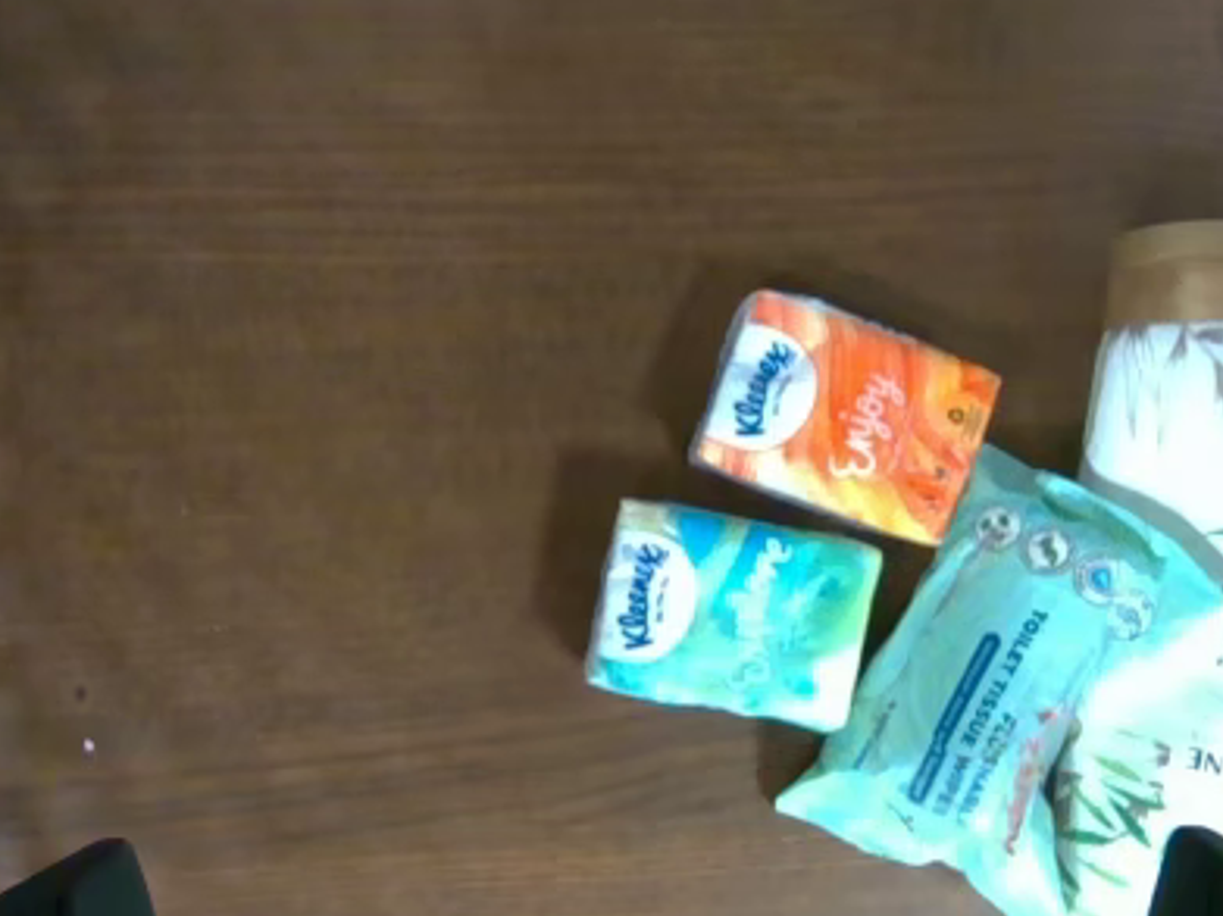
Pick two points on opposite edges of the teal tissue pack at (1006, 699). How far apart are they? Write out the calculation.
Actual size ≈ 11.1 cm
Edges: (921, 863), (1107, 505)
Size in the image = √((1107 - 921)² + (863 - 505)²) = 403 px
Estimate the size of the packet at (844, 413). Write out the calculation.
Actual size ≈ 7.5 cm
Edges: (720, 371), (971, 457)
Size in the image = √((971 - 720)² + (457 - 371)²) = 265 px
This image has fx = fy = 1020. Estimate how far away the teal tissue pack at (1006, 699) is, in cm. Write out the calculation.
Distance = focal length · actual size / size in the image = 1020 · 11.1 / 403 = 28.1 cm
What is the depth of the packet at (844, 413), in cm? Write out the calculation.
Distance = focal length · actual size / size in the image = 1020 · 7.5 / 265 = 28.9 cm
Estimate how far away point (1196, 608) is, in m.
0.272
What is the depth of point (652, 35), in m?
0.313
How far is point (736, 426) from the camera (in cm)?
28.1
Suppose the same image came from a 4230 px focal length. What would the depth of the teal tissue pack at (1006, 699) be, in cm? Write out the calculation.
Distance = focal length · actual size / size in the image = 4230 · 11.1 / 403 = 116.5 cm
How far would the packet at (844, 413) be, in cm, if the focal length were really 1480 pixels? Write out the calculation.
Distance = focal length · actual size / size in the image = 1480 · 7.5 / 265 = 41.9 cm
